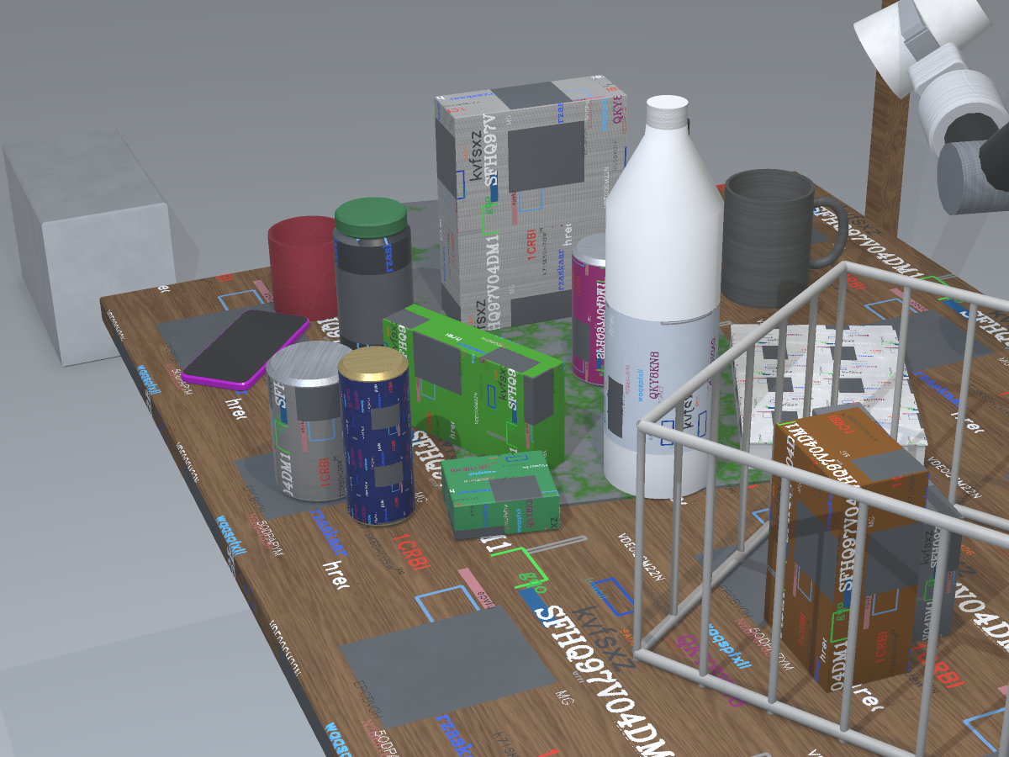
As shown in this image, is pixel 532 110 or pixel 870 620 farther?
pixel 532 110

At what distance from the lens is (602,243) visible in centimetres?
158.0

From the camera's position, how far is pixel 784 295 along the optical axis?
1.741 m

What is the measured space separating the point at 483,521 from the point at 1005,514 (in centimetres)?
40.3

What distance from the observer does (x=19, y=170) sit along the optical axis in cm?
348.7

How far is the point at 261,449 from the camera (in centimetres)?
152.7

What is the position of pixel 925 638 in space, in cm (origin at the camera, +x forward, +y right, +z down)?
(127.7, 29.2, 18.1)

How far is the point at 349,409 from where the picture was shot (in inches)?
54.05

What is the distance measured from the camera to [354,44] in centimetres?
507.4

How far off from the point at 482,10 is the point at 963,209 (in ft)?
13.009

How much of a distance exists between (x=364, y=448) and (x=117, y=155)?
7.581ft

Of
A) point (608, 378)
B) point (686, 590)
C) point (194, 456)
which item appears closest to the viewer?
point (686, 590)

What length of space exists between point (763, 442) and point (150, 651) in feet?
4.568

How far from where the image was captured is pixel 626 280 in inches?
53.84

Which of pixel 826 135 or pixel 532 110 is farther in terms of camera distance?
pixel 826 135

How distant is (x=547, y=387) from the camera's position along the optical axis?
1.445m

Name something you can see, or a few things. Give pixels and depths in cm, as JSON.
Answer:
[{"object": "jar", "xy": [371, 267], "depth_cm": 160.8}, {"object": "box", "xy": [479, 386], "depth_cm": 147.3}]

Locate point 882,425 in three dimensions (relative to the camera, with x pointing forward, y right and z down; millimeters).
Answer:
(1490, 306, 38)
